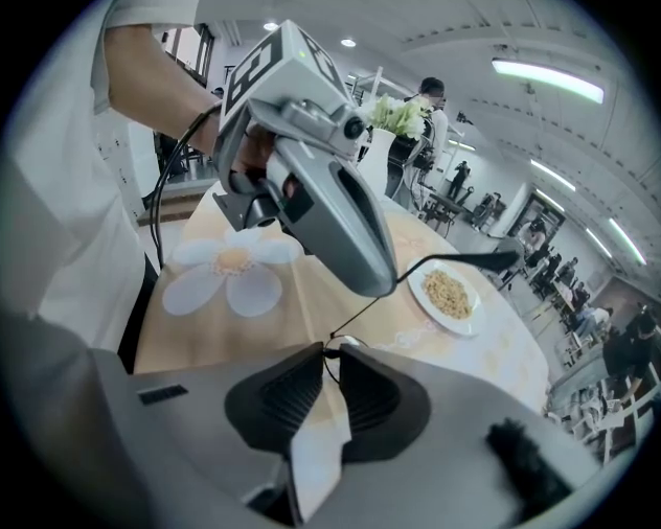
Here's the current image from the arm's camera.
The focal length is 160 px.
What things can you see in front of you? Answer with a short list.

Handheld gripper, plate of food, white flowers in a vase, floral tablecloth, people, ceiling lights

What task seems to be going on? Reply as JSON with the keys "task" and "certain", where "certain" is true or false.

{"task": "handling a thin dark object with two grippers over a table", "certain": false}

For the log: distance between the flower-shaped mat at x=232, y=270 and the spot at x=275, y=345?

approximately 108 millimetres

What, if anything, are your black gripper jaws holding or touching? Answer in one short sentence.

The jaw tips appear to be touching or holding the end of a thin, dark, wire-like object.

